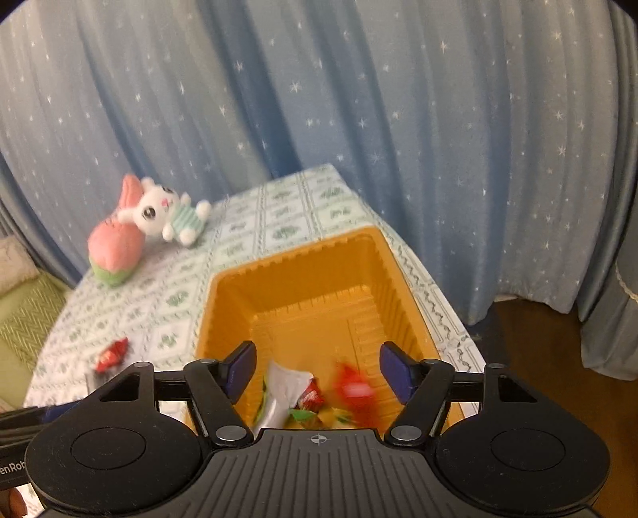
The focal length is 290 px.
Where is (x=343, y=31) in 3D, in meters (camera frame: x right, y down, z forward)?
(0.064, -0.602, 0.552)

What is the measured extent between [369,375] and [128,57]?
968 mm

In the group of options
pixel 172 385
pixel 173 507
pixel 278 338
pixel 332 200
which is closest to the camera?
pixel 173 507

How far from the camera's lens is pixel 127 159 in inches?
31.98

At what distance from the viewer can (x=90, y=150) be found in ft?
2.418

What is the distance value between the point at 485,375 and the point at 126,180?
699mm

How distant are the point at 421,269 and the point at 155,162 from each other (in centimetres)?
82.0

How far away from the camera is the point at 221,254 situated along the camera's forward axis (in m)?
0.525

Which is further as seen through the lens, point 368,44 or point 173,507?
point 368,44

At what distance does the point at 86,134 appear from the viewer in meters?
0.698

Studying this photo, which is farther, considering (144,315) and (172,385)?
(144,315)

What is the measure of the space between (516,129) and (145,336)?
1.039m

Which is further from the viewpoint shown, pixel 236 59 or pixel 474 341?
pixel 474 341

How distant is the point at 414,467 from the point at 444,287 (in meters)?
1.069

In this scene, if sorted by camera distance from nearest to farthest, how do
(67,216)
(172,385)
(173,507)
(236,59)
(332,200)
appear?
1. (173,507)
2. (172,385)
3. (332,200)
4. (236,59)
5. (67,216)

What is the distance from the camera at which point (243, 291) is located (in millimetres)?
370

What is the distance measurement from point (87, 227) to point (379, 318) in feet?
4.091

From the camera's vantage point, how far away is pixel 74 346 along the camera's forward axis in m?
0.455

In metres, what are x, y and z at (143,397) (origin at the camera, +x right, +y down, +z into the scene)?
(-0.046, 0.032, 0.064)

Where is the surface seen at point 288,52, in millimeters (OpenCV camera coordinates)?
(-69, -539, 571)

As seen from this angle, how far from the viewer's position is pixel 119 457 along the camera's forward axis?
0.136 ft

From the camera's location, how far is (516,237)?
917mm

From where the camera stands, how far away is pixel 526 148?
0.691 m
